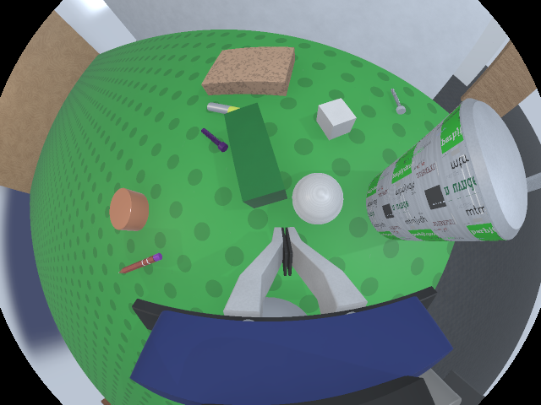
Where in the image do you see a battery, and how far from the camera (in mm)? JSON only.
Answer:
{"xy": [221, 108], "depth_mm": 176}

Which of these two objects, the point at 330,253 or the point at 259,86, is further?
the point at 259,86

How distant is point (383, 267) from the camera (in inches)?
5.35

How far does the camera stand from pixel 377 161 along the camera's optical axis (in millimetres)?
153

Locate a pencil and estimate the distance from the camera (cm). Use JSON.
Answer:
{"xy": [142, 263], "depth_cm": 16.3}

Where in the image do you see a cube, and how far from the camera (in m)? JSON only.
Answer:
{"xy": [335, 118], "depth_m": 0.139}

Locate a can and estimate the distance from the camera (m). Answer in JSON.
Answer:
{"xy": [448, 186], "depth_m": 0.047}

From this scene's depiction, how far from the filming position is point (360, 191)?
0.495 ft

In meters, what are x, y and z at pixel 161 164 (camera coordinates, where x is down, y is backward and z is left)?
(-0.047, -0.188, 0.133)

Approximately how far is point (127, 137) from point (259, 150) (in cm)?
24.2

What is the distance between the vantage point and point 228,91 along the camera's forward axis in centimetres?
18.4

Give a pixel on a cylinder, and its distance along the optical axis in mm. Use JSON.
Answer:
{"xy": [128, 210], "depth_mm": 150}

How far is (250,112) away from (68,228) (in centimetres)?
46.5

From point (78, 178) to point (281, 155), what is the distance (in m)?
0.436

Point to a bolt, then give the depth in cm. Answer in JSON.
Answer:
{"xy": [221, 144], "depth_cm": 16.8}

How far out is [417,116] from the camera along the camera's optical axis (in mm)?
153

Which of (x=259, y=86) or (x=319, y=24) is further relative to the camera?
(x=319, y=24)

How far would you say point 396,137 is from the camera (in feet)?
0.502

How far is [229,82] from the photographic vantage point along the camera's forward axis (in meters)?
0.167

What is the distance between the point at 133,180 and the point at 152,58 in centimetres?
31.9

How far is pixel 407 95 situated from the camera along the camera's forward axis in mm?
159

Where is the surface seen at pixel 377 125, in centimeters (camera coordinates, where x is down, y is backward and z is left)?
(-8.3, -15.8, -11.5)

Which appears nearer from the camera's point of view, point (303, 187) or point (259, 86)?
point (303, 187)
